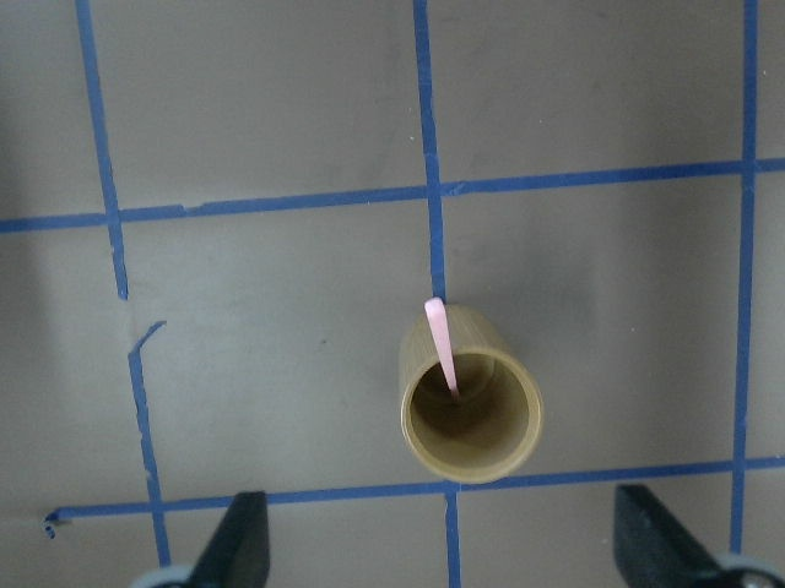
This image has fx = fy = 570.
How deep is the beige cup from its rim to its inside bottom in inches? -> 5 inches
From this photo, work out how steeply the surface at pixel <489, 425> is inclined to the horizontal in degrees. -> 89°
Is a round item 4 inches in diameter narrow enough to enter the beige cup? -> no
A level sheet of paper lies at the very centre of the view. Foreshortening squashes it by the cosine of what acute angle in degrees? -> 10°
